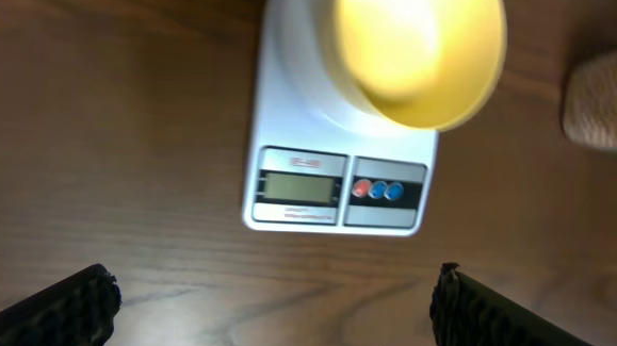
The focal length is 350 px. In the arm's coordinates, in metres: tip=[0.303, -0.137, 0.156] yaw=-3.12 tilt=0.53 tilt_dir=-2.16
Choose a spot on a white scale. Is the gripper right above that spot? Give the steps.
White scale: pixel (338, 174)
Where the gripper would land: (204, 208)
Gap right in the picture ≈ 0.096 m
Gap up in the picture ≈ 0.026 m
Picture right, in the arm's axes = (cos(yaw), sin(yaw)) = (cos(-3.12), sin(-3.12)) = (-1.000, -0.022)
Picture up, in the arm's axes = (-sin(yaw), cos(yaw)) = (0.022, -1.000)
Move = gap right × picture right + gap up × picture up = 0.096 × (-1.000, -0.022) + 0.026 × (0.022, -1.000) = (-0.095, -0.028) m
Goal = tip + move = (0.303, -0.137) + (-0.095, -0.028) = (0.208, -0.165) m
Distance to move = √((-0.095)² + (-0.028)²) = 0.099 m
Lined up (within 0.02 m)? 0.099 ≥ 0.02, so no
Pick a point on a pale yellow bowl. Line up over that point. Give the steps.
Pale yellow bowl: pixel (419, 25)
Where the gripper would land: (204, 208)
Gap right in the picture ≈ 0.143 m
Gap up in the picture ≈ 0.133 m
Picture right, in the arm's axes = (cos(yaw), sin(yaw)) = (cos(-3.12), sin(-3.12)) = (-1.000, -0.022)
Picture up, in the arm's axes = (-sin(yaw), cos(yaw)) = (0.022, -1.000)
Move = gap right × picture right + gap up × picture up = 0.143 × (-1.000, -0.022) + 0.133 × (0.022, -1.000) = (-0.140, -0.136) m
Goal = tip + move = (0.303, -0.137) + (-0.140, -0.136) = (0.163, -0.273) m
Distance to move = √((-0.140)² + (-0.136)²) = 0.195 m
Lined up already (within 0.02 m)? 0.195 ≥ 0.02, so no
